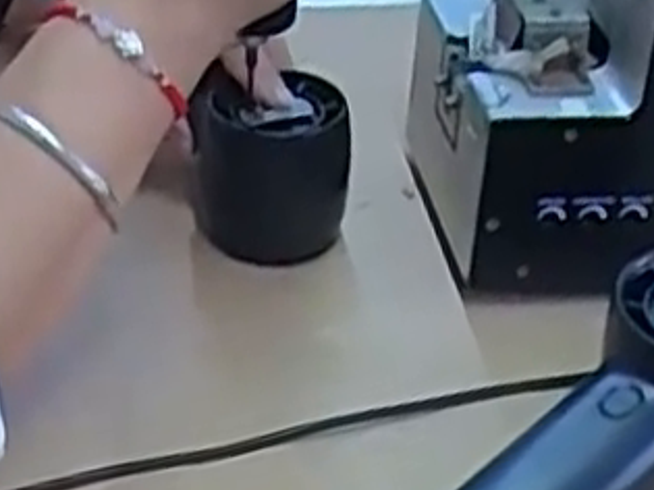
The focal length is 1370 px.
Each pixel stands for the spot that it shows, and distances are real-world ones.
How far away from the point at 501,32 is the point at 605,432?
0.179m

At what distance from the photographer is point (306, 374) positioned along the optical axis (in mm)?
512

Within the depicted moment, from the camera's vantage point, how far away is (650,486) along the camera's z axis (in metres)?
0.436

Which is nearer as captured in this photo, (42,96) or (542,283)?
(42,96)

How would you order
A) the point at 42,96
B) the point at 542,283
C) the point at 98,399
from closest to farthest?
the point at 42,96 → the point at 98,399 → the point at 542,283

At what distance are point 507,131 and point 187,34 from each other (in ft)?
0.413

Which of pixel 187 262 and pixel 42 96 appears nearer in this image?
pixel 42 96

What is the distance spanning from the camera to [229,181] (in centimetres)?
55.3

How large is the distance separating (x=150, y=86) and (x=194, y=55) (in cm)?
2.6

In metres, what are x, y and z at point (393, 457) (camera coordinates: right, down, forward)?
(0.022, 0.072, 0.470)

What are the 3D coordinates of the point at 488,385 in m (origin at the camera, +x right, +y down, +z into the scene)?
(0.058, 0.050, 0.503)

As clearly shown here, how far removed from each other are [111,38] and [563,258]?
0.664 ft

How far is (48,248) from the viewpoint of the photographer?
1.436ft

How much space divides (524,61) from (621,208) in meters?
0.067

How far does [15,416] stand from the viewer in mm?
459

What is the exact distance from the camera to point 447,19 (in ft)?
1.931

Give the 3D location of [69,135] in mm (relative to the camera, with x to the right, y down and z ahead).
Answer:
(-84, -35, 440)

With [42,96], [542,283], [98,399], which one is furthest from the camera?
[542,283]

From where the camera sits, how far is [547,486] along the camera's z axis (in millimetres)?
422

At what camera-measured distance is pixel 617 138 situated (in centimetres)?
51.8

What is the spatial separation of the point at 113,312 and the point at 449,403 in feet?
0.450

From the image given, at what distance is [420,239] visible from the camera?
585 mm
